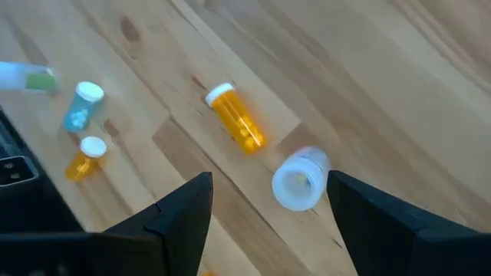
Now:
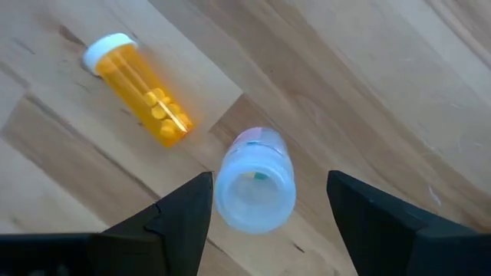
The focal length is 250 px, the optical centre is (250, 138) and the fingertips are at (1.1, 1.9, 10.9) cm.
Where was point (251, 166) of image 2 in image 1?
[294, 170]
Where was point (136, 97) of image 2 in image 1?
[232, 122]
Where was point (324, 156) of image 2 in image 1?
[358, 172]
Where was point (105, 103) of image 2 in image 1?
[212, 124]
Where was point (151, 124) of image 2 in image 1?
[239, 139]
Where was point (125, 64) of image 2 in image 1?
[227, 101]
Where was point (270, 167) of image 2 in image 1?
[307, 169]
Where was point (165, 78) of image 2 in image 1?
[250, 110]
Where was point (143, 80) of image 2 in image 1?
[237, 111]
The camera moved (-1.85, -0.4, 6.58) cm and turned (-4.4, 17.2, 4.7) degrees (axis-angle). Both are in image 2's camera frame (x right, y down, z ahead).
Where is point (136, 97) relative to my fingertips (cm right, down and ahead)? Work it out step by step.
Same point in image 1: (232, 122)
Lens distortion: small
Without the rotation = (232, 122) rotated by (4.4, -17.2, -4.7) degrees = (150, 106)
Shift in x = 150 - 136 = 14 px
Pixels from centre = 150 - 250 = -100 px
Depth = (focal length × move right - pixels from centre × move ahead) / shift = (250 × (-1.85) - (-100) × 6.58) / 14 = (-462.5 - (-658)) / 14 = 195.5 / 14 = 14.0 cm
Right of the camera = (x - centre x) × depth / focal length = (136 - 250) × 14.0 / 250 = -6.4 cm
Down from the camera = (y - centre y) × depth / focal length = (97 - 138) × 14.0 / 250 = -2.3 cm
Offset = (right, down, depth) - fingertips = (-6.4, -2.3, 14.0) - (1.1, 1.9, 10.9) = (-7.5, -4.2, 3.1) cm
Would closing now pinch that exact spot? no
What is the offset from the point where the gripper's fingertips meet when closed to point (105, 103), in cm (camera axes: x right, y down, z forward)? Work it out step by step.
Same point in image 1: (212, 124)
Lens distortion: small, but the point shifts too little to triangulate reliably
Depth by eye ≈ 15.3 cm
Right of the camera = (x - centre x) × depth / focal length = (105 - 250) × 15.3 / 250 = -8.9 cm
Down from the camera = (y - centre y) × depth / focal length = (103 - 138) × 15.3 / 250 = -2.1 cm
Offset = (right, down, depth) - fingertips = (-8.9, -2.1, 15.3) - (1.1, 1.9, 10.9) = (-10.0, -4.0, 4.4) cm
Would closing now pinch that exact spot? no
